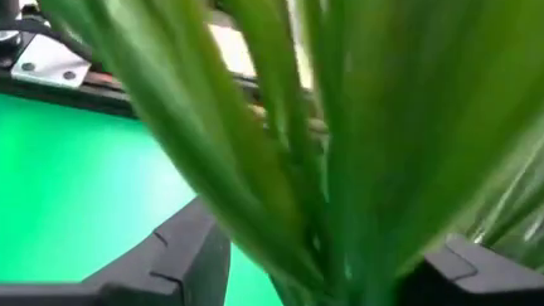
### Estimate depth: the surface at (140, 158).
About 29.3 cm from the camera.

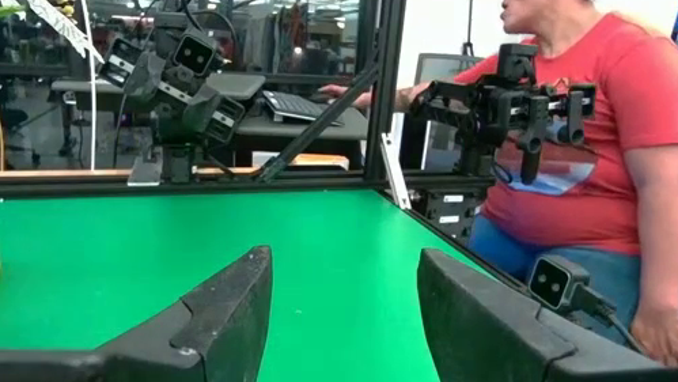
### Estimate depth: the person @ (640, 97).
About 73.8 cm from the camera.

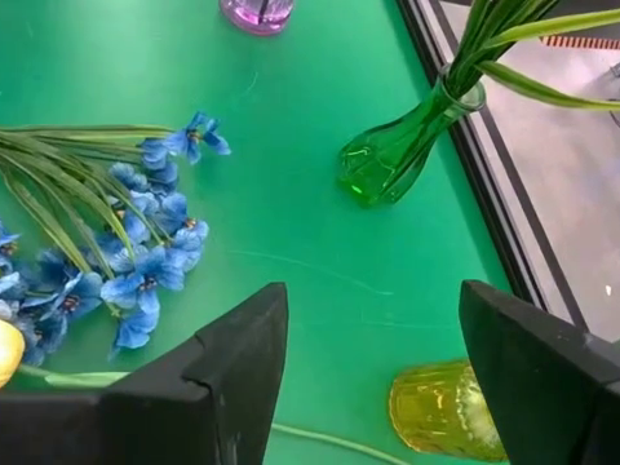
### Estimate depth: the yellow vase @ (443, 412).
About 24.9 cm from the camera.

